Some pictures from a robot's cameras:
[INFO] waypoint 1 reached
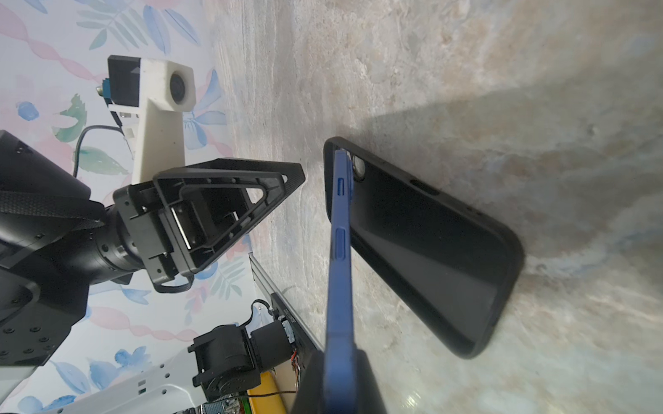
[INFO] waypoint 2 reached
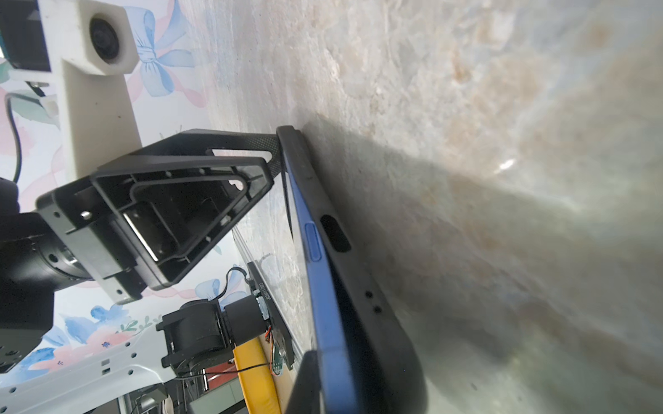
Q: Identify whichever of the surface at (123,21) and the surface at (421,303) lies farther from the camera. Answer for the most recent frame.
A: The surface at (123,21).
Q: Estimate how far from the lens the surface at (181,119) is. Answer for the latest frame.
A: ~0.587 metres.
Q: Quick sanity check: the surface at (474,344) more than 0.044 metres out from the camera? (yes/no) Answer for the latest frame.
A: Yes.
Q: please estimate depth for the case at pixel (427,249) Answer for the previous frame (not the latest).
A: ~0.151 metres.
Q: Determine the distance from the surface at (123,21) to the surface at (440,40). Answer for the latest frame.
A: ~0.176 metres.
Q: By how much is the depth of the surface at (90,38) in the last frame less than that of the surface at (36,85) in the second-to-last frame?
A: 0.377 metres.
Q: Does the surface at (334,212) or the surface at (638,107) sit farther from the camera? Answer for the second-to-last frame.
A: The surface at (334,212).
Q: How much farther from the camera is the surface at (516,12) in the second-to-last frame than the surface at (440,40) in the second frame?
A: 0.024 metres.
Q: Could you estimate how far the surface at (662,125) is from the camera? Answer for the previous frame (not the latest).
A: ~0.073 metres.
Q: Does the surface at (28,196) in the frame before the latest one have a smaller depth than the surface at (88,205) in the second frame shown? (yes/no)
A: No.
